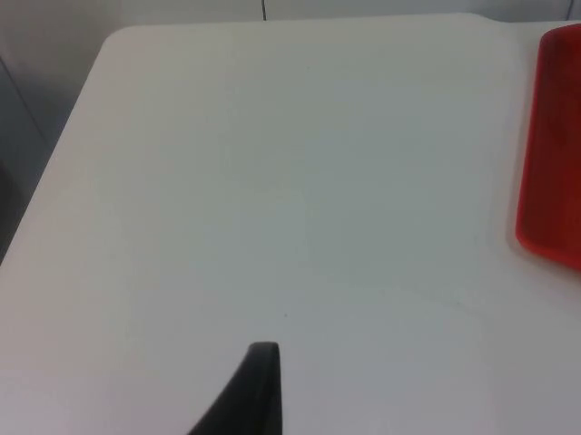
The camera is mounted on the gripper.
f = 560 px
**Question:** dist point (67, 372) to point (142, 235)? Give it in centimetres. Leave out the unit.
**Answer:** 13.8

**Question:** How far away from the viewer does point (388, 189) sit? Give it in centimetres. Leave out the unit.
**Answer:** 53.4

**Question:** Let me know the depth of point (68, 347). Give it in centimetres. Leave out the unit.
**Answer:** 44.9

**Question:** How far is point (67, 372) from where the picture was taken? Give it in centimetres. Leave out the unit.
**Answer:** 43.5

**Question:** How far do you reckon point (347, 347) is from point (68, 347)? Give it in centimetres. Leave out the unit.
**Answer:** 22.2

